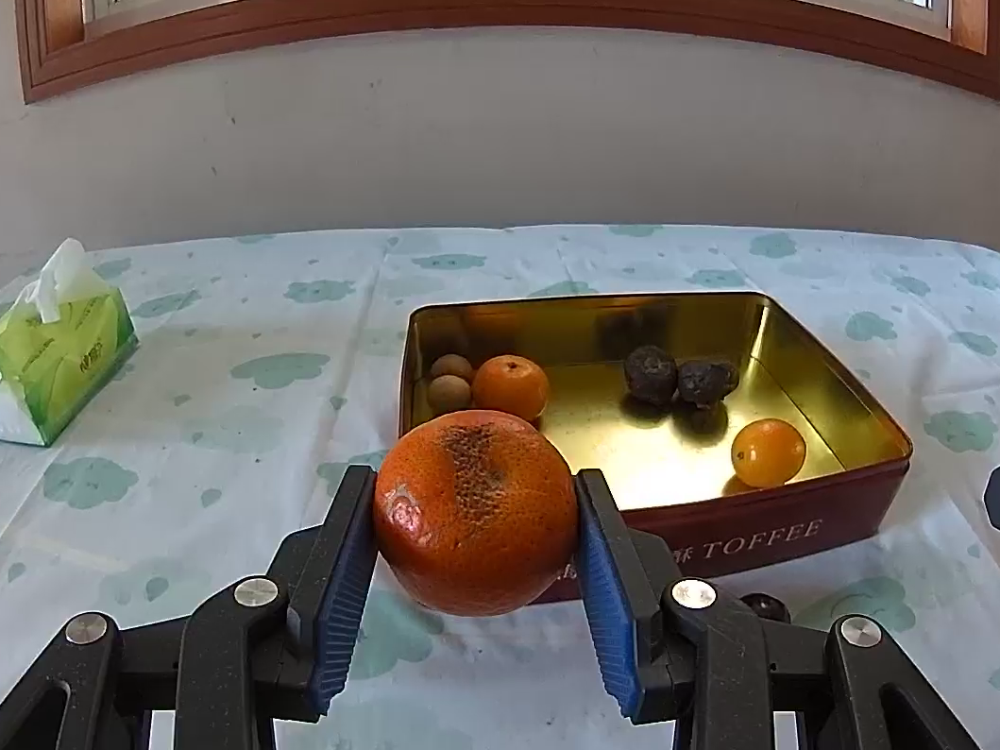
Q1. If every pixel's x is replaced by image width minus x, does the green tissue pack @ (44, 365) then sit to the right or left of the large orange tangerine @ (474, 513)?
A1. right

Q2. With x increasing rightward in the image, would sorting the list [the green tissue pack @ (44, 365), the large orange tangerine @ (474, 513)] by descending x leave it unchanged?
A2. no

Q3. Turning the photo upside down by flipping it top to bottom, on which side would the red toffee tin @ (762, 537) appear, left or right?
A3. right

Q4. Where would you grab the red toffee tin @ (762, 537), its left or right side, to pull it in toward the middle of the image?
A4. left

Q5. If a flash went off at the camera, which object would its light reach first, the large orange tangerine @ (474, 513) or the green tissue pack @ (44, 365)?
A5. the large orange tangerine

